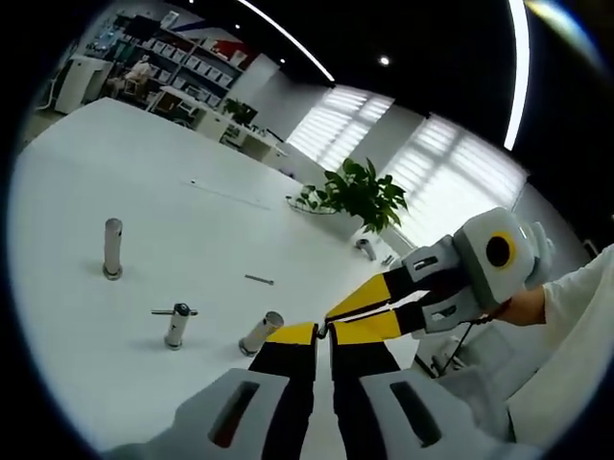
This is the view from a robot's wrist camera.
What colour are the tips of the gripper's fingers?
Yellow
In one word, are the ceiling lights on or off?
On
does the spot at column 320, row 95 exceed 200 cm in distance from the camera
Yes.
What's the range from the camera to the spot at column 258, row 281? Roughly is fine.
About 31 cm.
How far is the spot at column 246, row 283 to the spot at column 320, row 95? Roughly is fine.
About 492 cm.
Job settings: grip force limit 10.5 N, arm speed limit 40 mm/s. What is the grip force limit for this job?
The grip force limit is 10.5 N.
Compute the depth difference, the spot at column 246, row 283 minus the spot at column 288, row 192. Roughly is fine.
About -68 cm.
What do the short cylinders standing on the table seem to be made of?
Shiny metal
